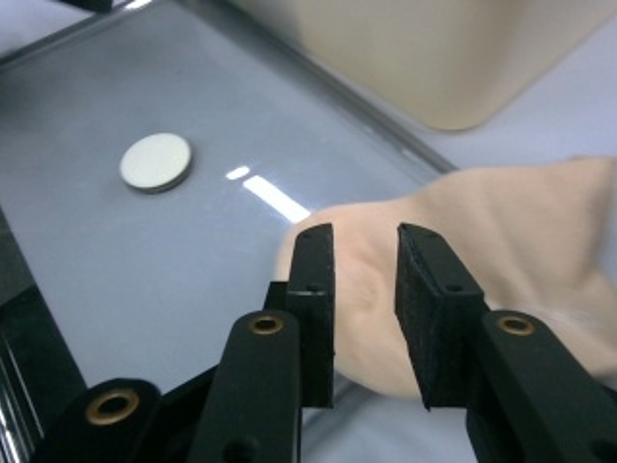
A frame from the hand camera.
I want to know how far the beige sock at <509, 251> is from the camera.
5.3 inches.
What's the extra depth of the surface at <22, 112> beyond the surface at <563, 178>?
4.1 inches.
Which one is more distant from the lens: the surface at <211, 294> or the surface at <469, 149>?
The surface at <469, 149>.
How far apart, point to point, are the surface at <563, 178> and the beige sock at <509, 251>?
1.5 inches.
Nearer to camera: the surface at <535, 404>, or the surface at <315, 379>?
The surface at <535, 404>.
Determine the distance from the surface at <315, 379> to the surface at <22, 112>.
10.3 inches.
